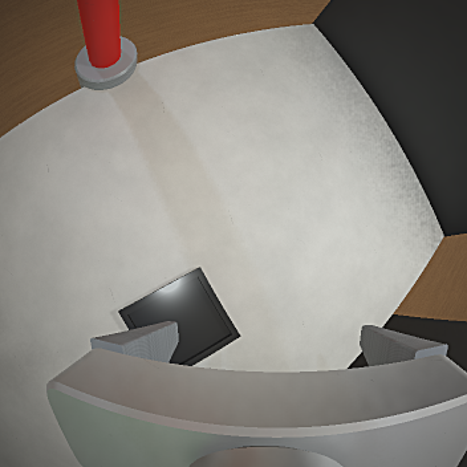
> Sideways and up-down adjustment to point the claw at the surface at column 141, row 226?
You'd go 5.7 in to the left and 2.2 in up.
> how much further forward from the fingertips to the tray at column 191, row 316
5.4 in in the pointing direction.
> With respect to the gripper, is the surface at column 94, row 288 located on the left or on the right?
Left, as far as I can tell.
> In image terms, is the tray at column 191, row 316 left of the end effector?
yep
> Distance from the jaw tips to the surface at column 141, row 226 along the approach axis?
5.3 in forward.
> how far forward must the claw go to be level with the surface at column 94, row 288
4.0 in.
